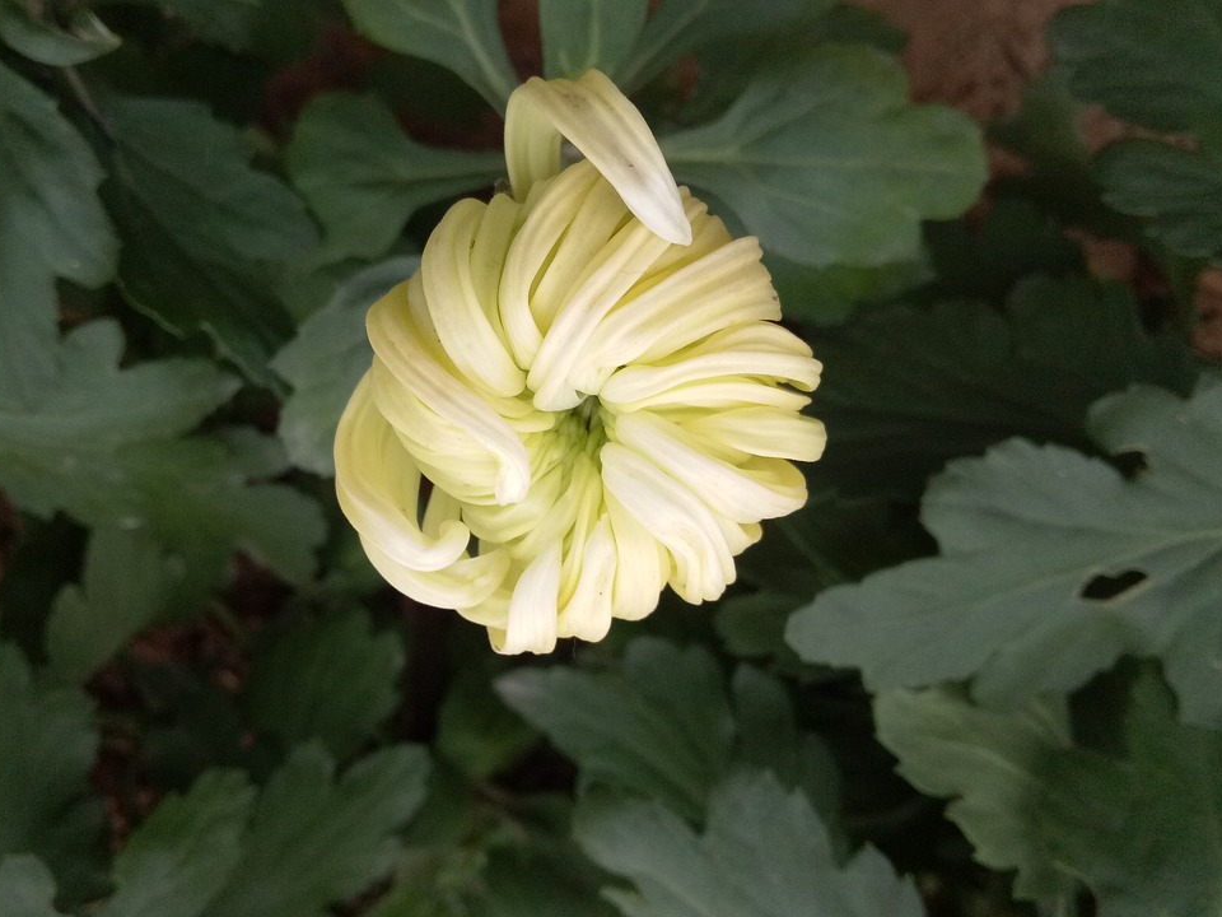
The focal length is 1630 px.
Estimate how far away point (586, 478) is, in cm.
22.3
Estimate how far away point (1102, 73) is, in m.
0.292
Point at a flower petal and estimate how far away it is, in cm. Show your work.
Location: (446, 392)
Opposite edges: (372, 307), (526, 492)
Size in the image = √((526 - 372)² + (492 - 307)²) = 241 px
Physical size ≈ 3.0 cm
Depth = focal length × physical size / size in the image = 1630 × 3.0 / 241 = 20.3 cm
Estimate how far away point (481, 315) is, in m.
0.205
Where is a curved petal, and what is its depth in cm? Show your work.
Location: (596, 143)
Opposite edges: (512, 93), (689, 220)
Size in the image = √((689 - 512)² + (220 - 93)²) = 218 px
Physical size ≈ 2.8 cm
Depth = focal length × physical size / size in the image = 1630 × 2.8 / 218 = 20.9 cm
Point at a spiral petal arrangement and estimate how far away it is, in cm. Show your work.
Location: (575, 390)
Opposite edges: (512, 650), (638, 116)
Size in the image = √((638 - 512)² + (650 - 116)²) = 549 px
Physical size ≈ 7.1 cm
Depth = focal length × physical size / size in the image = 1630 × 7.1 / 549 = 21.1 cm
